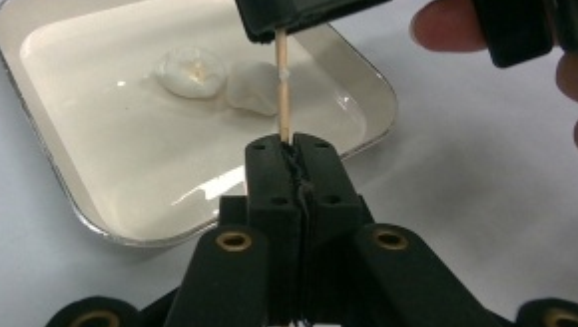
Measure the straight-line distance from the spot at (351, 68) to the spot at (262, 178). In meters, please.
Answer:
0.15
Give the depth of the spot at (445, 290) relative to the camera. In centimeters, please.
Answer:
6
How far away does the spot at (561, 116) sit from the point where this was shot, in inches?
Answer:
10
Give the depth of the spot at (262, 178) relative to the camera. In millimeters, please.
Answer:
88
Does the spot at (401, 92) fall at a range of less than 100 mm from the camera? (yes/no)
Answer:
No.
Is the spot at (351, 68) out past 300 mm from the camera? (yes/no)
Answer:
No.
